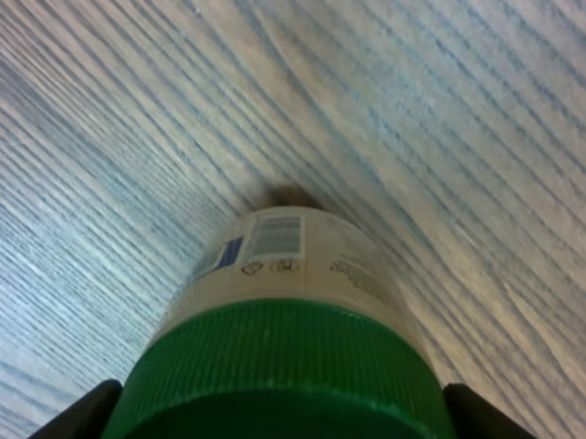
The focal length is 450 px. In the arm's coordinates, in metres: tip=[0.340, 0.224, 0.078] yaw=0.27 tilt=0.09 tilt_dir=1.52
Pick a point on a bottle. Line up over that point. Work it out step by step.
Bottle: at (272, 278)
Where the gripper would land: (291, 260)
Gap right in the picture ≈ -0.005 m
Gap up in the picture ≈ 0.028 m (measured in the arm's xy plane; from this camera angle, the point appears below the landing spot)
Picture right, in the arm's axes = (cos(yaw), sin(yaw)) = (cos(0.27), sin(0.27)) = (0.964, 0.267)
Picture up, in the arm's axes = (-sin(yaw), cos(yaw)) = (-0.267, 0.964)
Move = gap right * picture right + gap up * picture up = -0.005 * (0.964, 0.267) + 0.028 * (-0.267, 0.964) = (-0.012, 0.026) m
New position = tip + move = (0.340, 0.224) + (-0.012, 0.026) = (0.328, 0.250) m
Distance to move = sqrt((-0.012)^2 + 0.026^2) = 0.029 m
Already lined up (within 0.02 m)? 0.029 >= 0.02, so no
